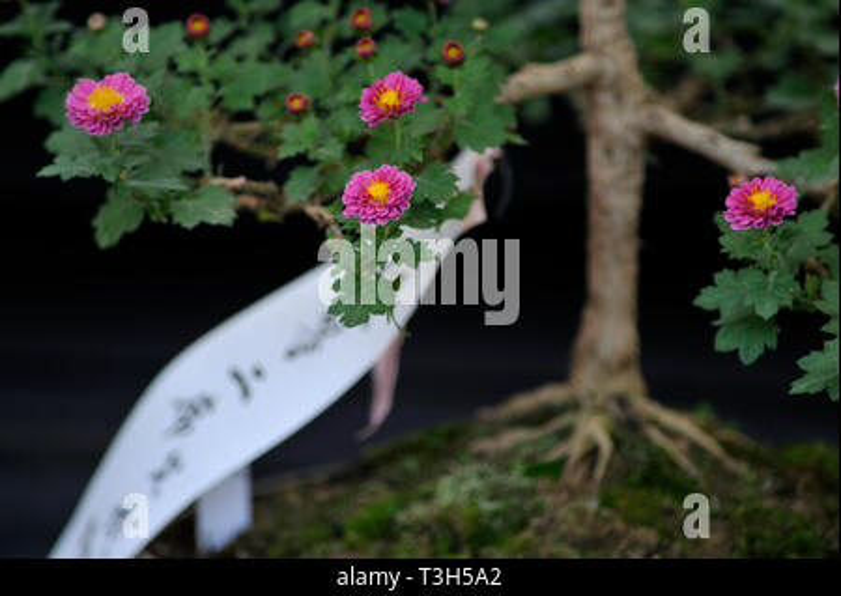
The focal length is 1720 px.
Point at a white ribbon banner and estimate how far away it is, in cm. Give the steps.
Position in the image: (227, 415)
Opposite edges: (58, 557), (477, 161)
Size in the image = √((477 - 58)² + (557 - 161)²) = 577 px
Physical size ≈ 21.5 cm
Distance from the camera = focal length × physical size / size in the image = 1720 × 21.5 / 577 = 64.1 cm
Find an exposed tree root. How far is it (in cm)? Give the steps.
Position in the image: (598, 430)
Opposite edges: (483, 417), (739, 436)
Size in the image = √((739 - 483)² + (436 - 417)²) = 257 px
Physical size ≈ 10.2 cm
Distance from the camera = focal length × physical size / size in the image = 1720 × 10.2 / 257 = 68.3 cm
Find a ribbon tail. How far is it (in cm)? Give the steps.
Position in the image: (384, 387)
Opposite edges: (369, 438), (399, 335)
Size in the image = √((399 - 369)² + (438 - 335)²) = 107 px
Physical size ≈ 4.2 cm
Distance from the camera = focal length × physical size / size in the image = 1720 × 4.2 / 107 = 67.5 cm
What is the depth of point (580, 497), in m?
0.648
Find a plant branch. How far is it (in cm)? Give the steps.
Position in the image: (271, 200)
Opposite edges: (208, 180), (341, 228)
Size in the image = √((341 - 208)² + (228 - 180)²) = 141 px
Physical size ≈ 5.0 cm
Distance from the camera = focal length × physical size / size in the image = 1720 × 5.0 / 141 = 61.0 cm
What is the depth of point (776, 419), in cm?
90.8
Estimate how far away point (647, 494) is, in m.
0.639
